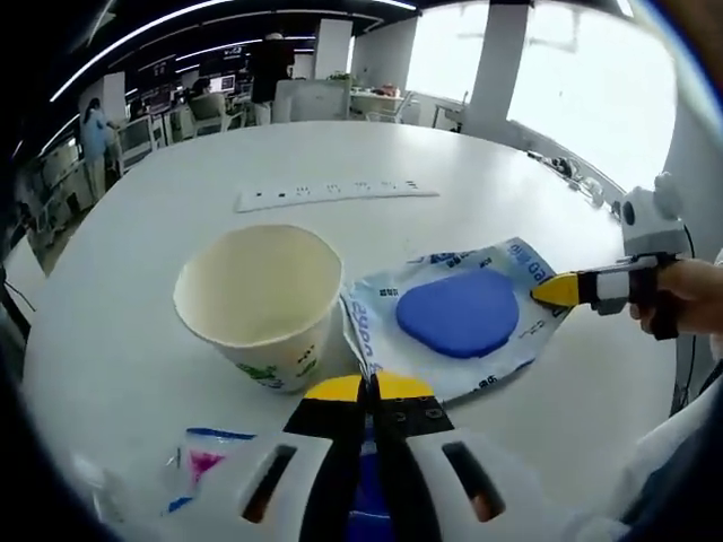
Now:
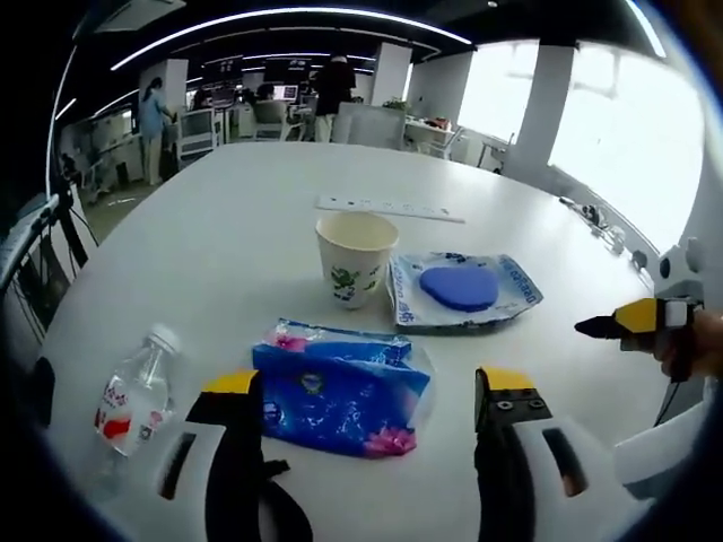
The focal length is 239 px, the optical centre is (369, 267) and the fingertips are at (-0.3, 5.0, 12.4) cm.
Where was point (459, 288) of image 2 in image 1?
[462, 318]
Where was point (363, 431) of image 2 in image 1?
out of view
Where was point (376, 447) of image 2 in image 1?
out of view
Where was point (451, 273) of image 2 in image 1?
[444, 292]
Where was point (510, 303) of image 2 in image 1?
[536, 322]
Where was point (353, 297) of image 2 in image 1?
[284, 385]
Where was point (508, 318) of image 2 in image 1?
[540, 352]
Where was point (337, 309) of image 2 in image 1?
[272, 394]
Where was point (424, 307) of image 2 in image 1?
[411, 365]
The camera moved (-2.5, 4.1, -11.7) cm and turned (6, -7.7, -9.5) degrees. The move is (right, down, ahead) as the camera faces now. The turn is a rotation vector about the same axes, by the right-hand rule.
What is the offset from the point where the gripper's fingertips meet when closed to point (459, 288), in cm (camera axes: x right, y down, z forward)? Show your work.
In image 1: (462, 318)
Lens distortion: small
With the camera's turn undone = (462, 318) rotated by (-6, 7.7, 9.5) degrees = (492, 368)
Shift in y = 368 - 288 = 80 px
Pixels from centre = 368 - 267 = 101 px
Depth = (focal length * move down - pixels from centre * move ahead) / shift = (239 * 4.1 - 101 * (-11.7)) / 80 = (979.9 - (-1181.7)) / 80 = 2161.6 / 80 = 27.0 cm
Right of the camera: about 10.6 cm
Down from the camera: about 2.4 cm
Offset = (right, down, depth) - fingertips = (10.6, 2.4, 27.0) - (-0.3, 5.0, 12.4) = (10.9, -2.6, 14.6) cm
Between the fingers? no
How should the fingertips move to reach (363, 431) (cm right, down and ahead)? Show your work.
In image 1: out of view, so can't triangulate
Depth by eye: about 13.9 cm
Right of the camera: about -0.5 cm
Down from the camera: about 11.5 cm
Offset = (right, down, depth) - fingertips = (-0.5, 11.5, 13.9) - (-0.3, 5.0, 12.4) = (-0.2, 6.5, 1.5) cm
Between the fingers? no
